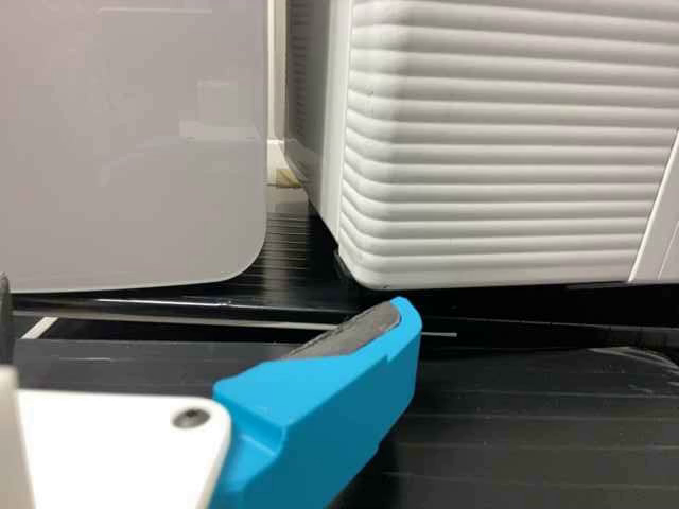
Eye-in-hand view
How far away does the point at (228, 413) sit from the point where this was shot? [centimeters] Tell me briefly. The point at (228, 413) appears at a camera distance of 8.0 cm.
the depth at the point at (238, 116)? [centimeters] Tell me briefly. The point at (238, 116) is at a depth of 25.8 cm.
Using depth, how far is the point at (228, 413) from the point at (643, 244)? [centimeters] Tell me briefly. The point at (643, 244) lies at a distance from the point at (228, 413) of about 26.5 cm.
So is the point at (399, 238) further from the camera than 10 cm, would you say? yes
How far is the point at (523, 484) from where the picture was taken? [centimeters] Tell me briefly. The camera sees the point at (523, 484) at a depth of 19.8 cm.
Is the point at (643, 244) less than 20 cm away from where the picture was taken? no
